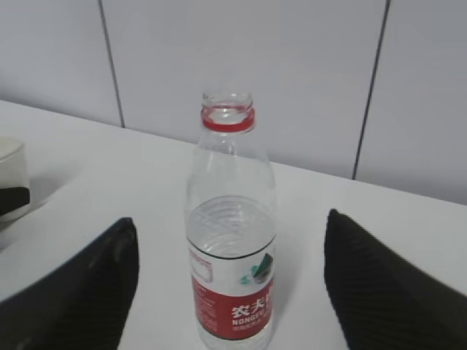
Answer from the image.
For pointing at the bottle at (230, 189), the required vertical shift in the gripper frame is down.
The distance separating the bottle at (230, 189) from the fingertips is 96mm.
